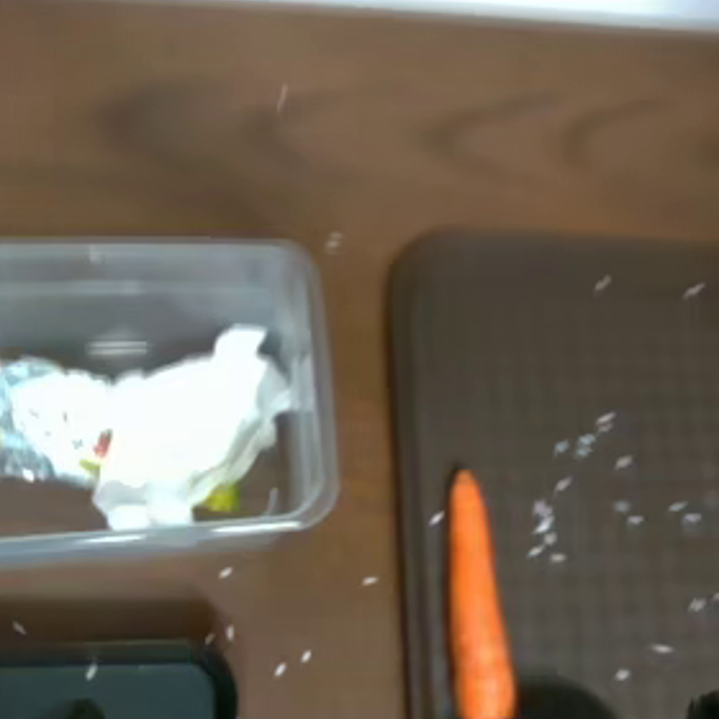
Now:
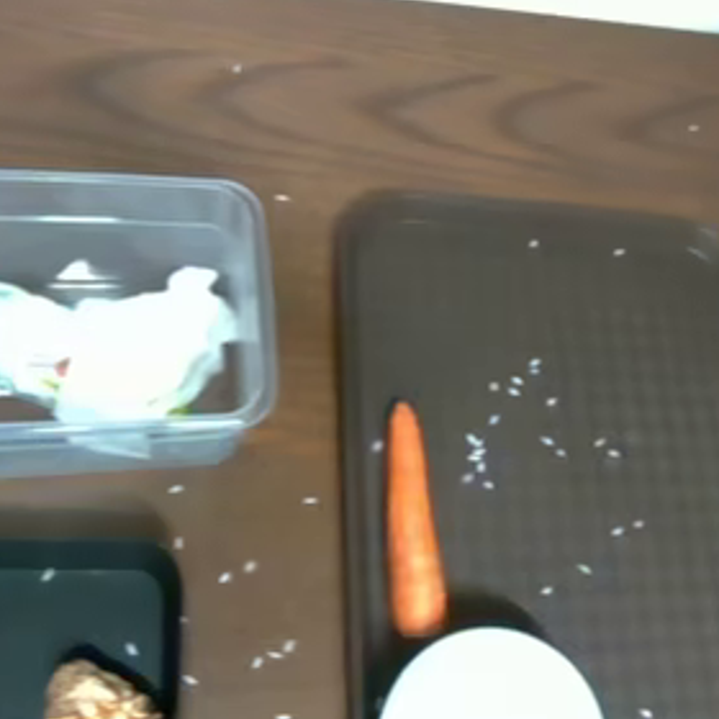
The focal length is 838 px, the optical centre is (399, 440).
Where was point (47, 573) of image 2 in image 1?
[90, 670]
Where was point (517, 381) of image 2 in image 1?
[586, 440]
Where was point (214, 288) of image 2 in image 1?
[263, 350]
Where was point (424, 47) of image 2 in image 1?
[483, 67]
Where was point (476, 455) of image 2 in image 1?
[544, 526]
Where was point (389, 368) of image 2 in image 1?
[448, 431]
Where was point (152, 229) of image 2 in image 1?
[197, 293]
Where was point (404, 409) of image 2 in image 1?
[466, 479]
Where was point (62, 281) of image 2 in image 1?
[103, 340]
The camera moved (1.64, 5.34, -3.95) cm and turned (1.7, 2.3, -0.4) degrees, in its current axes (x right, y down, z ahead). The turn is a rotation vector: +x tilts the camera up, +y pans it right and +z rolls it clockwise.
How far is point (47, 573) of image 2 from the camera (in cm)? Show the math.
In image 1: (90, 670)
Lens distortion: small
With the camera's turn undone = (90, 670) rotated by (-1.7, -2.3, 0.4) degrees = (47, 699)
Shift in y = 699 − 573 = 126 px
Pixels from centre = 699 − 440 = 259 px
Depth = (focal length × move down − pixels from centre × move ahead) ÷ shift = (838 × 5.34 − 259 × (-3.95)) ÷ 126 = (4474.92 − (-1023.05)) ÷ 126 = 5497.97 ÷ 126 = 43.6 cm
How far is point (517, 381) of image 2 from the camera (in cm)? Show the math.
In image 1: (586, 440)
Lens distortion: small
With the camera's turn undone = (586, 440) rotated by (-1.7, -2.3, 0.4) degrees = (551, 466)
Shift in y = 466 − 381 = 85 px
Pixels from centre = 466 − 440 = 26 px
Depth = (focal length × move down − pixels from centre × move ahead) ÷ shift = (838 × 5.34 − 26 × (-3.95)) ÷ 85 = (4474.92 − (-102.7)) ÷ 85 = 4577.62 ÷ 85 = 53.9 cm
